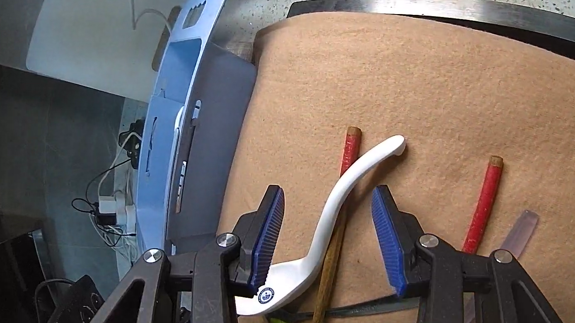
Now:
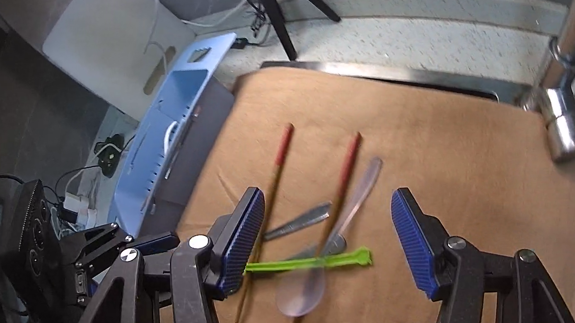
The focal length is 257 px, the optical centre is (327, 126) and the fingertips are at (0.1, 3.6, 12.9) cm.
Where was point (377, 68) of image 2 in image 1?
[486, 4]
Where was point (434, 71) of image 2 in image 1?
[574, 19]
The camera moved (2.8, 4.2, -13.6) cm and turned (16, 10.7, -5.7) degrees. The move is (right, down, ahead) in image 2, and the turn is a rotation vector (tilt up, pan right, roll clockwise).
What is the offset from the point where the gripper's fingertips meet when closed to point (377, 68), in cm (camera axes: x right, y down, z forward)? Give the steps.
In image 1: (486, 4)
Lens distortion: too large to triangulate
Estimated depth ≈ 31.6 cm
Right of the camera ≈ 6.4 cm
Down from the camera ≈ -7.4 cm
From the fingertips = (right, down, depth) - fingertips = (6.4, -7.4, 31.6) - (0.1, 3.6, 12.9) = (6.3, -11.0, 18.7) cm
If I closed now, would that point be between the fingertips? no
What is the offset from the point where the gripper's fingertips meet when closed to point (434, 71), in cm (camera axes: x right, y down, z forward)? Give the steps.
In image 1: (574, 19)
Lens distortion: too large to triangulate
Estimated depth ≈ 28.1 cm
Right of the camera ≈ 12.7 cm
Down from the camera ≈ -6.4 cm
From the fingertips = (right, down, depth) - fingertips = (12.7, -6.4, 28.1) - (0.1, 3.6, 12.9) = (12.6, -10.0, 15.2) cm
If I closed now, would that point be between the fingertips? no
